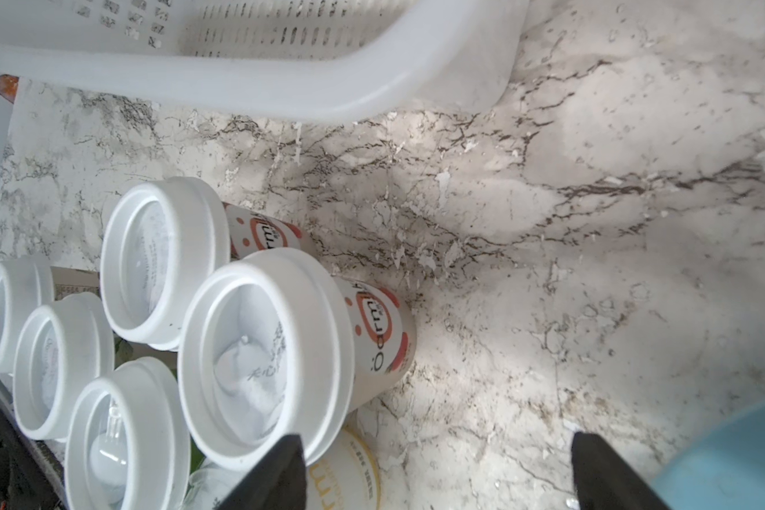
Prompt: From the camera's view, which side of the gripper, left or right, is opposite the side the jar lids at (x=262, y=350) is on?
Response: right

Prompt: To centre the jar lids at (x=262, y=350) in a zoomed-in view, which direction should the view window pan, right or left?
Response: left

